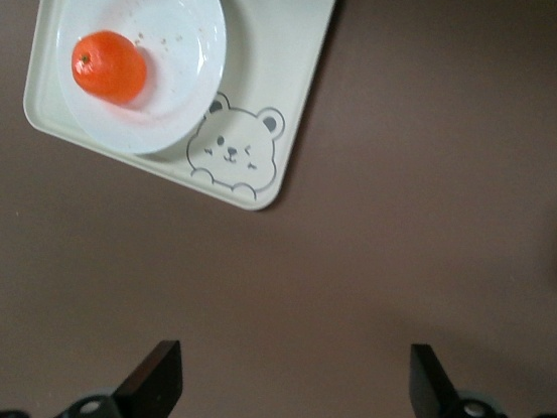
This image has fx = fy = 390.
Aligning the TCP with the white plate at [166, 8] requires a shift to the left.
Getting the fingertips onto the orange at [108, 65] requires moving 0.218 m left, 0.185 m up and 0.274 m forward.
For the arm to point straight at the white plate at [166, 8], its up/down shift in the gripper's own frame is 0.259 m up.
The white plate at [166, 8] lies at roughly 0.446 m from the camera.
